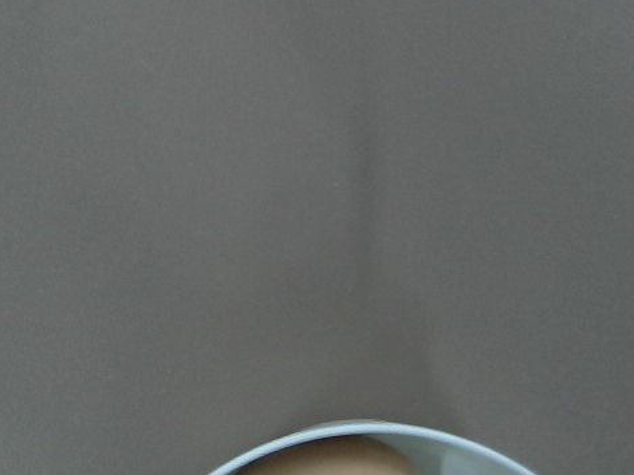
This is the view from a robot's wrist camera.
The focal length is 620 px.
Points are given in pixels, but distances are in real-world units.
(1) Please give distance of point (207, 450) from point (154, 26). A rough figure will do.
Solution: 12 cm
(2) What's the as-the-crow-flies distance from point (602, 304) to point (436, 50)? A rough figure will do.
Solution: 9 cm
(3) Depth reading at point (154, 26)? A rough figure will do.
Solution: 18 cm
(4) Is the camera more than 40 cm away from point (540, 446)?
Solution: no
